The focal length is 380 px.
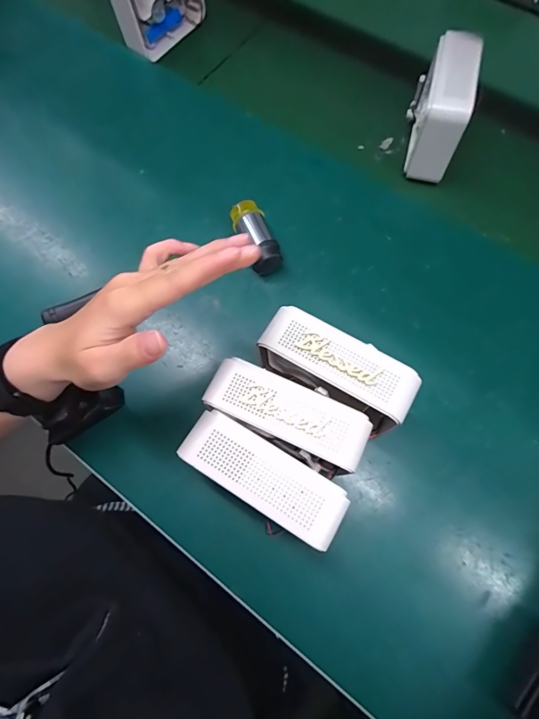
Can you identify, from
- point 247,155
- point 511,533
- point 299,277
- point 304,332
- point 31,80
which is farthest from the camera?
point 31,80

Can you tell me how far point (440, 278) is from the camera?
1.338 feet

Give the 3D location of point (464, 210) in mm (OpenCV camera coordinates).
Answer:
(228, -175, 445)

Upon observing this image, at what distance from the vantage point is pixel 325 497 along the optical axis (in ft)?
0.85

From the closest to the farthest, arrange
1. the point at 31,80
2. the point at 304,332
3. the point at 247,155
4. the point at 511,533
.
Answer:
the point at 304,332 < the point at 511,533 < the point at 247,155 < the point at 31,80

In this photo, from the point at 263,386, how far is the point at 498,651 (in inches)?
11.19

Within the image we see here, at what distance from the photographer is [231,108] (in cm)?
50.4

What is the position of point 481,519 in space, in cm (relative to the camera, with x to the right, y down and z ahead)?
(18.9, 14.3, 34.0)

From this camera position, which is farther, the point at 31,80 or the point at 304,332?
the point at 31,80

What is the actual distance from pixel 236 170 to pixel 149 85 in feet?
0.60

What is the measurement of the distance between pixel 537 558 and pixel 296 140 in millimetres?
514

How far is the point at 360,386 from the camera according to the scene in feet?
0.91

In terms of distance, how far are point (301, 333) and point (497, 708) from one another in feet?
1.05

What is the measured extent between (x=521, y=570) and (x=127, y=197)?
56.2 cm

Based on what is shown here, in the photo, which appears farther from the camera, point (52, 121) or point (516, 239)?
point (52, 121)

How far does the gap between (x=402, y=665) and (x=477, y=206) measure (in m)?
0.47

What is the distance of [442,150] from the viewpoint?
41.3cm

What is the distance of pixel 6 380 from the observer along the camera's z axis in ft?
0.88

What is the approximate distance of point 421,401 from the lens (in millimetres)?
367

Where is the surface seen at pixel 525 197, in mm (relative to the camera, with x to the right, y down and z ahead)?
(302, -191, 448)

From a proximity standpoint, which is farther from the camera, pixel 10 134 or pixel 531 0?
pixel 531 0

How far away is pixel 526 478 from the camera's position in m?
0.35

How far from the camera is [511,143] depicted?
1.558 feet
